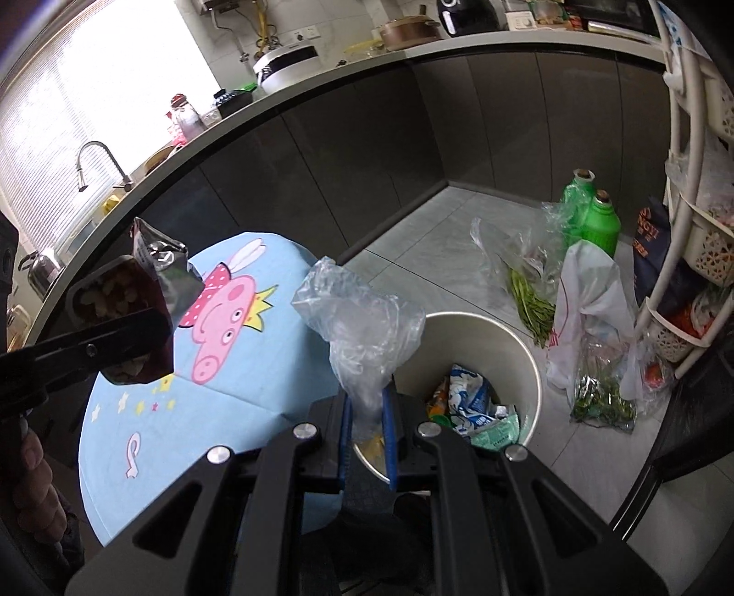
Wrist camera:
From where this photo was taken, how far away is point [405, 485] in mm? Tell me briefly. Roughly 66 mm from the viewpoint.
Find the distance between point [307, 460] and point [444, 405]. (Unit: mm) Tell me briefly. Close to 324 mm.
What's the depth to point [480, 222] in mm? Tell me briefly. Around 737 mm.
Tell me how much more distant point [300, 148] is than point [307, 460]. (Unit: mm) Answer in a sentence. Point [300, 148] is farther by 831 mm.
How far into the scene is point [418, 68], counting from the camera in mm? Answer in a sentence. The depth is 937 mm.
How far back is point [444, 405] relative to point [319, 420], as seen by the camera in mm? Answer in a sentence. It's 269 mm deeper.
